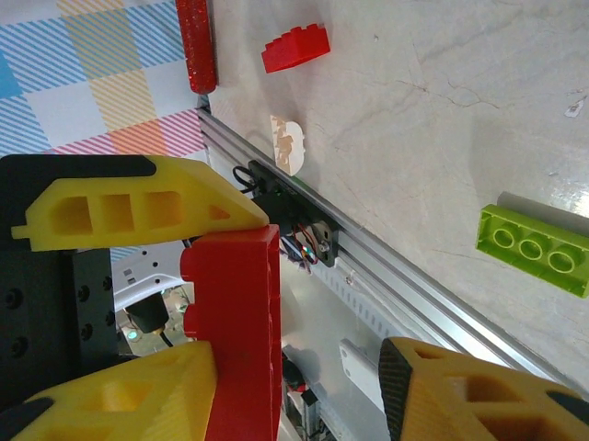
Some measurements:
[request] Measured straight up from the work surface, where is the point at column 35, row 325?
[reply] approx. 240mm
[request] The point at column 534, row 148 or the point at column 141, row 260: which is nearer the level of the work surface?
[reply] the point at column 534, row 148
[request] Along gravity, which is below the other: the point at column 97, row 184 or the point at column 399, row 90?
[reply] the point at column 399, row 90
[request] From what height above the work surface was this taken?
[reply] approx. 204mm
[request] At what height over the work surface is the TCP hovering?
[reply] approx. 179mm
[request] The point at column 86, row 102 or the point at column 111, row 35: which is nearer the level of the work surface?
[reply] the point at column 111, row 35
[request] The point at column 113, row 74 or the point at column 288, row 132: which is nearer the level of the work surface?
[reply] the point at column 288, row 132
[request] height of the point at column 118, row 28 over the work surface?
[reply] approx. 93mm
